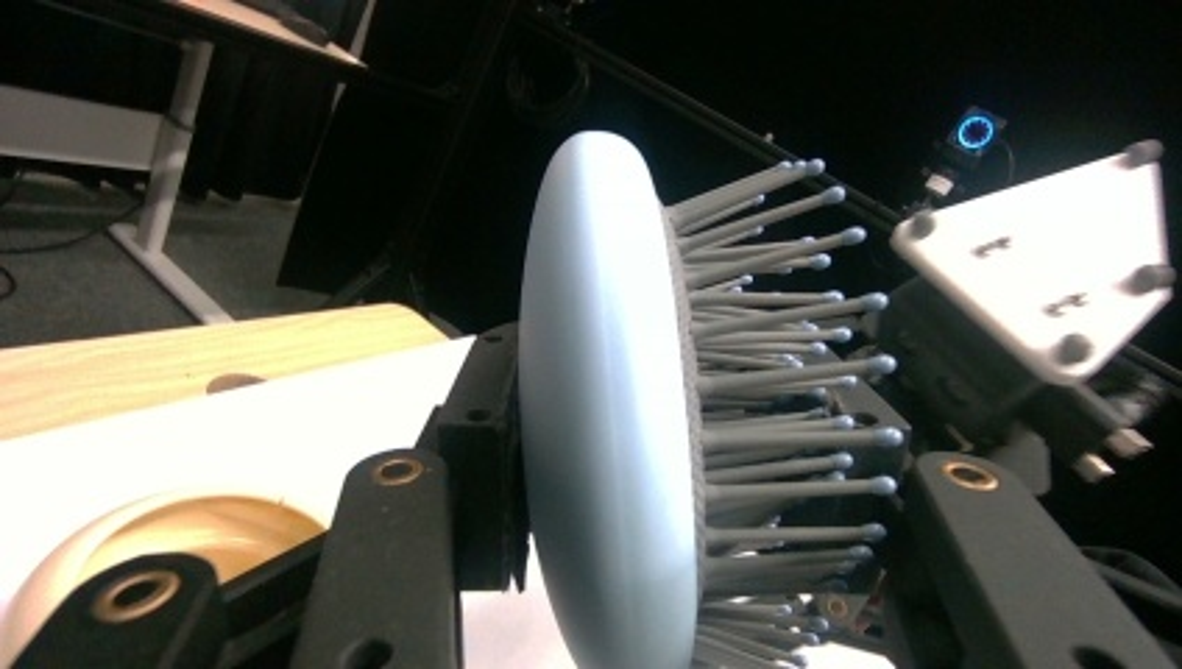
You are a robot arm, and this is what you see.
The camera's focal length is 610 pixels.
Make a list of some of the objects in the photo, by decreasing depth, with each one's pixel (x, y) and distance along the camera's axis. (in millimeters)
- wooden desk: [51, 126]; 1293 mm
- wooden desk: [79, 380]; 375 mm
- beige bowl: [232, 531]; 223 mm

